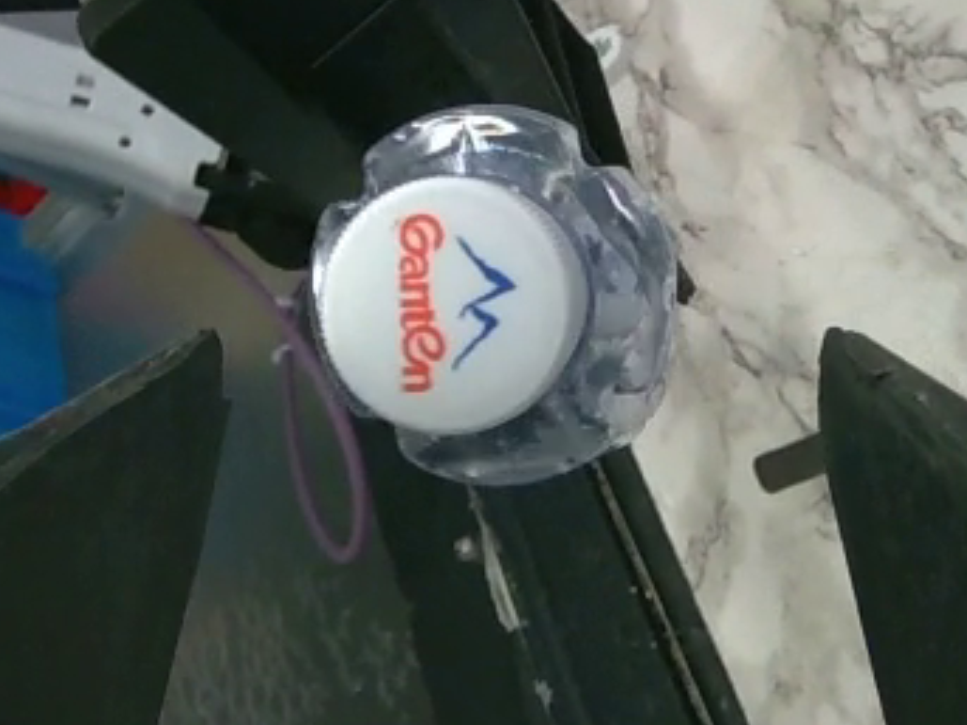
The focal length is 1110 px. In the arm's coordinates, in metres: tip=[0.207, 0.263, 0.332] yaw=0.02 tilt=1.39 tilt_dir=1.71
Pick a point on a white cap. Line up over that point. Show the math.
White cap: at (455, 289)
Spot straight below the gripper: (517, 355)
Error right in the image ~ 0.006 m (as if seen from straight overhead; perspective puts the point's pixel left of the landing spot)
Error up in the image ~ 0.001 m
Image right, in the arm's axes = (cos(yaw), sin(yaw)) = (cos(0.02), sin(0.02)) = (1.000, 0.020)
Image up, in the arm's axes = (-sin(yaw), cos(yaw)) = (-0.020, 1.000)
Move = error right * image right + error up * image up = 0.006 * (1.000, 0.020) + 0.001 * (-0.020, 1.000) = (0.006, 0.001) m
New position = tip + move = (0.207, 0.263) + (0.006, 0.001) = (0.213, 0.264) m
Distance to move = sqrt(0.006**2 + 0.001**2) = 0.006 m
Lined up before moving (within 0.02 m)? 0.006 < 0.02, so yes
